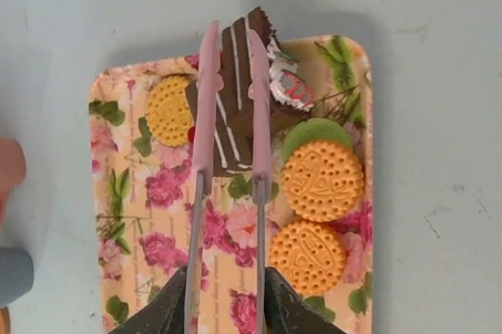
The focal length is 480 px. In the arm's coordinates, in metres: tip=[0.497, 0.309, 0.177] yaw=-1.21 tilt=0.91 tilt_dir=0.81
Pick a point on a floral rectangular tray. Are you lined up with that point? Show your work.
Floral rectangular tray: pixel (144, 184)
Going straight down, the gripper lands at: (358, 225)
Offset right in the image ≈ -0.163 m
Offset up in the image ≈ 0.024 m
Image right, in the arm's axes = (cos(yaw), sin(yaw)) = (cos(-1.21), sin(-1.21)) = (0.353, -0.936)
Image up, in the arm's axes = (-sin(yaw), cos(yaw)) = (0.936, 0.353)
Move = offset right × image right + offset up × image up = -0.163 × (0.353, -0.936) + 0.024 × (0.936, 0.353) = (-0.035, 0.161) m
Goal = tip + move = (0.497, 0.309) + (-0.035, 0.161) = (0.462, 0.470) m
Distance to move = √((-0.035)² + 0.161²) = 0.165 m
Lined up (within 0.02 m)? 0.165 ≥ 0.02, so no
